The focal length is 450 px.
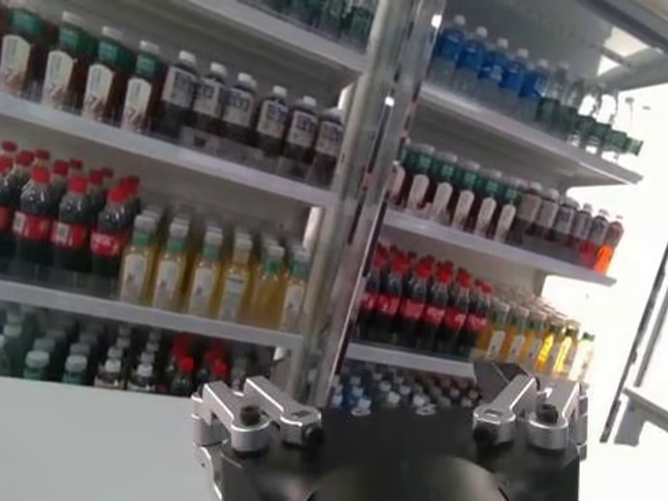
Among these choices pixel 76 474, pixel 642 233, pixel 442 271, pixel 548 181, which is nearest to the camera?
pixel 76 474

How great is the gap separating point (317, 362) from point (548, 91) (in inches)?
40.49

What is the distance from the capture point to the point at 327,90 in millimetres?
1304

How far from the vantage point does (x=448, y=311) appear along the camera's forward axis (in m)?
1.25

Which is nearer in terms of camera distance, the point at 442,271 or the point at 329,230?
the point at 329,230

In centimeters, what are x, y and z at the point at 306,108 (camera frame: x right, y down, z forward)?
(-6.4, -34.3, 109.6)

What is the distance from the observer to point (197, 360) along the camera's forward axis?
3.683 feet

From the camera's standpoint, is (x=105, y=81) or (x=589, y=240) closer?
(x=105, y=81)

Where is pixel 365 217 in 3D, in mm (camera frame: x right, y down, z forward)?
(71, -74, 1005)

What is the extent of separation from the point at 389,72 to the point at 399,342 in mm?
686

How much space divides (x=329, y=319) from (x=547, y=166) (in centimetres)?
105.1

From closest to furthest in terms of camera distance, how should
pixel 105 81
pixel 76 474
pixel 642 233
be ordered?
pixel 76 474 < pixel 105 81 < pixel 642 233

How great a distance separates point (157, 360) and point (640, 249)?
2017 millimetres

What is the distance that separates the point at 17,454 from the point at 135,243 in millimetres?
660

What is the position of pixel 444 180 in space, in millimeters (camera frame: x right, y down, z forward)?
(303, -191, 1217)

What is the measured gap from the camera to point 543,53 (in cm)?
154.8

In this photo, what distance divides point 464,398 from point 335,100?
0.98m

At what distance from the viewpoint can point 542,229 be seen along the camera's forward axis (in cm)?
132.3

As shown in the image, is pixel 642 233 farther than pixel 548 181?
Yes

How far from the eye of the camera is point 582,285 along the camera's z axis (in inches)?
62.61

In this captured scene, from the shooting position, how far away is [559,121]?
4.356 feet

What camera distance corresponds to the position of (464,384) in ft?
4.95

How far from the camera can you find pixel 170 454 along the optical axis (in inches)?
17.24
